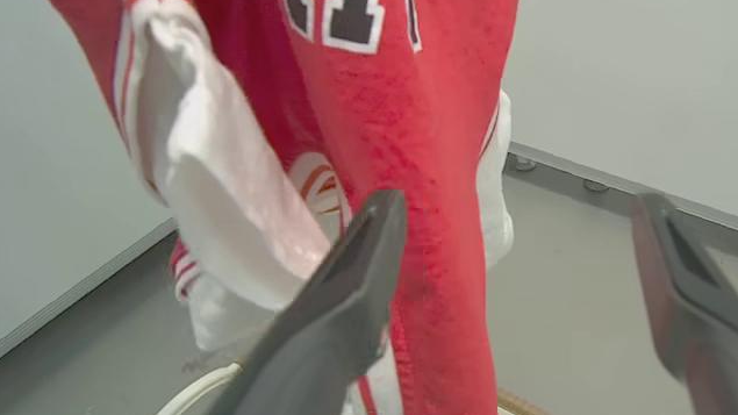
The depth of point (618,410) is 54.0 cm.
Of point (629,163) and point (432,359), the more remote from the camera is point (629,163).
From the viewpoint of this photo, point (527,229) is 72.5 cm away.
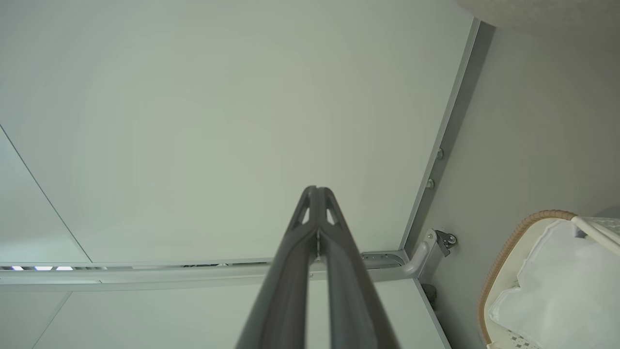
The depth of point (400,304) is 71.6 cm.
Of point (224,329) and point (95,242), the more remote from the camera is point (95,242).
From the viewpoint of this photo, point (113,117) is 56.1 cm away.
